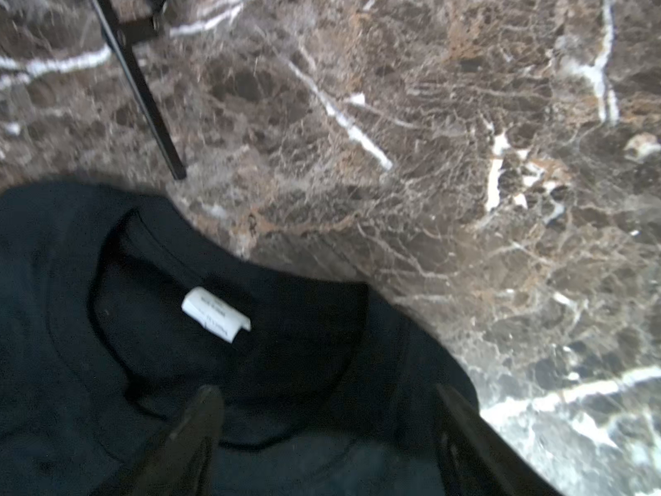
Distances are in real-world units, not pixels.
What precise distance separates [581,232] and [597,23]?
0.107 m

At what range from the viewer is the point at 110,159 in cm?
16.7

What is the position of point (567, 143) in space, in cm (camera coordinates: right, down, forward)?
(12.2, -5.1, 14.6)

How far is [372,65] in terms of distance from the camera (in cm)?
15.8

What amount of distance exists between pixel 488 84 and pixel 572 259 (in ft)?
0.313

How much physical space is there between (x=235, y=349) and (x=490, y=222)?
0.145 metres

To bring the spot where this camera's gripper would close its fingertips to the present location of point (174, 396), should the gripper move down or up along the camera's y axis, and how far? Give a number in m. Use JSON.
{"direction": "down", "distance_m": 0.022}

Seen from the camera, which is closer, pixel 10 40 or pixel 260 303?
pixel 260 303

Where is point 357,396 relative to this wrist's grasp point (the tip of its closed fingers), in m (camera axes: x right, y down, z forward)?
(0.015, 0.018, 0.039)

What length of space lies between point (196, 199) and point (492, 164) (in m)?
0.165

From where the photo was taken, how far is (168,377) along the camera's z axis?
14.2cm

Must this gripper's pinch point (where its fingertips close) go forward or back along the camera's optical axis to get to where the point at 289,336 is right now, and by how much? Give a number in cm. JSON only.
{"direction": "forward", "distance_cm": 4.8}

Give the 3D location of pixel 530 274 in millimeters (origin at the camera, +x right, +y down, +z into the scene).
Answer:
(100, 12, 142)

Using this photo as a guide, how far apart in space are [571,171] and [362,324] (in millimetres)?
129

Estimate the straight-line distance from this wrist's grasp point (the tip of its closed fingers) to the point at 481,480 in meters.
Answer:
0.048

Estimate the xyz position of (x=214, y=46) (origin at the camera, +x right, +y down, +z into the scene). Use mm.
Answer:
(-72, -117, 167)

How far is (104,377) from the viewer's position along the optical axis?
0.463ft

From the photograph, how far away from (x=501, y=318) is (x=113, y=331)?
0.655 ft

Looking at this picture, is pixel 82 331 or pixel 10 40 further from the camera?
pixel 10 40

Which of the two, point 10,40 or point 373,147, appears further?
point 10,40

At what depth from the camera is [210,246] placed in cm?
15.5

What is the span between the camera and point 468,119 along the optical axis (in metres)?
0.151

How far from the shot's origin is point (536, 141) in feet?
0.482

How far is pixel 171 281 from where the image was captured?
0.151m

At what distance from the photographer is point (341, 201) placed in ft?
0.501
